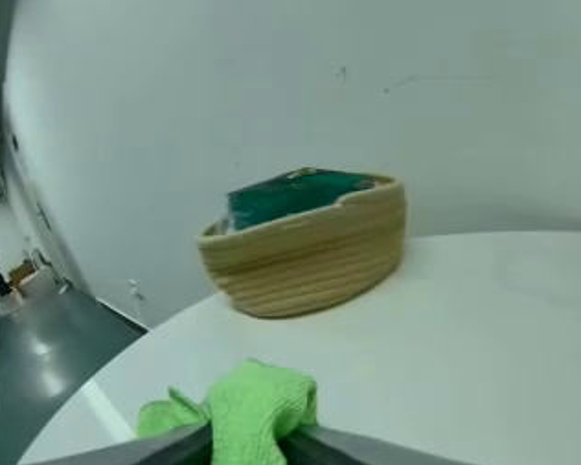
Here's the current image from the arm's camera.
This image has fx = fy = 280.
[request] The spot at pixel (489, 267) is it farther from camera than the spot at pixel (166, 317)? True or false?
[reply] False.
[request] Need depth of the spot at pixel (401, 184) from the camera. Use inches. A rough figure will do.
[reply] 11
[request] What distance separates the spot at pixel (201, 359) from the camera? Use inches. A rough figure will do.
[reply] 8
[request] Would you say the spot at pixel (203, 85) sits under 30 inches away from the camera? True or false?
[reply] True.
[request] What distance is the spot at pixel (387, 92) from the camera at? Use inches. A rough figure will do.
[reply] 14
